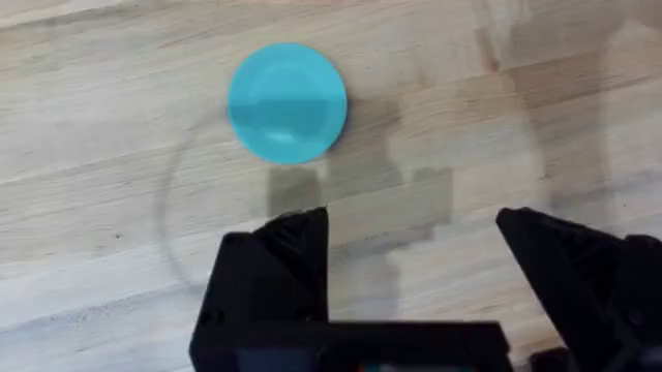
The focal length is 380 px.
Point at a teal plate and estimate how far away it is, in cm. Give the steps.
Location: (287, 101)
Edge pixels: (287, 43), (287, 163)
Span in pixels = 163 - 43 = 120 px
Real span ≈ 11.5 cm
Depth = focal length · real span / span in pixels = 380 · 11.5 / 120 = 36.4 cm
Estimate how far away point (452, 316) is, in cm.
41.8
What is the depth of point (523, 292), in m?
0.420
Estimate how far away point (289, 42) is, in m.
0.368
